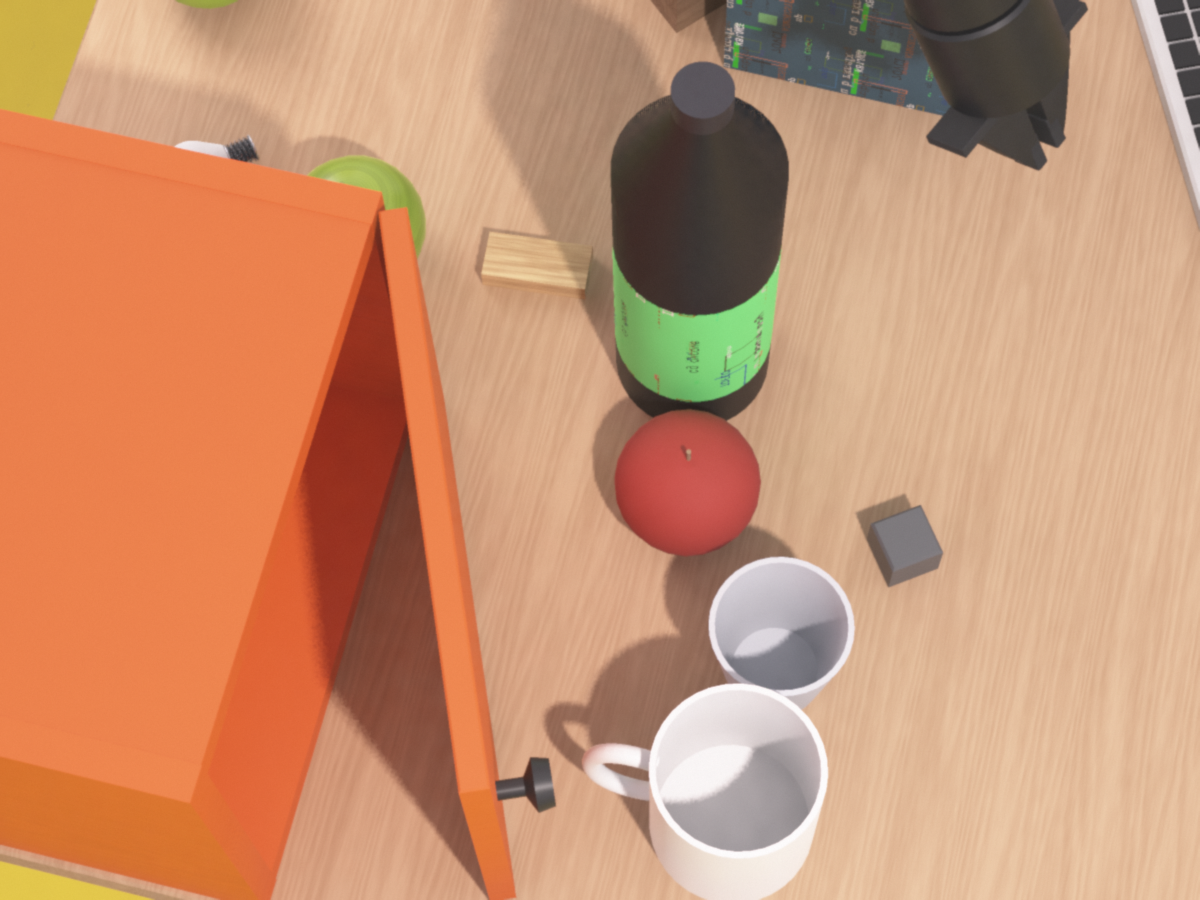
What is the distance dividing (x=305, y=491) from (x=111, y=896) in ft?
2.225

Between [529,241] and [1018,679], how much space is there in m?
0.376

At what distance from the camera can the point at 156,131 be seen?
1531mm

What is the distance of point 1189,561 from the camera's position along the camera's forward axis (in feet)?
4.661

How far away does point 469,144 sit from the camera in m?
1.524

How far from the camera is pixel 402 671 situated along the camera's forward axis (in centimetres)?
140.6

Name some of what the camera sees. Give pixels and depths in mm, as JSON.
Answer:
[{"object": "mug", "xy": [726, 790], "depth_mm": 1374}]

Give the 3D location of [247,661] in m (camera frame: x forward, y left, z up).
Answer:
(1.391, 0.192, -0.115)

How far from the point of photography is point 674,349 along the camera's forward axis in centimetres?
135.5

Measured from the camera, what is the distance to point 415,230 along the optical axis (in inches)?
56.96

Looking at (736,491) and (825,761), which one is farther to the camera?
(736,491)

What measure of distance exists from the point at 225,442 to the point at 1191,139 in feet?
2.073

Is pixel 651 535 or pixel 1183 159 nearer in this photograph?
pixel 651 535

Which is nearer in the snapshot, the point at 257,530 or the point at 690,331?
the point at 257,530

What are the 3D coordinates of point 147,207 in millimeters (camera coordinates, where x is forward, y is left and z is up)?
(1239, 219, 118)

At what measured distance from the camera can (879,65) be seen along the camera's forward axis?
4.890ft

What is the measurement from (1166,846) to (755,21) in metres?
0.520

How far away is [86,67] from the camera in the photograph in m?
1.548
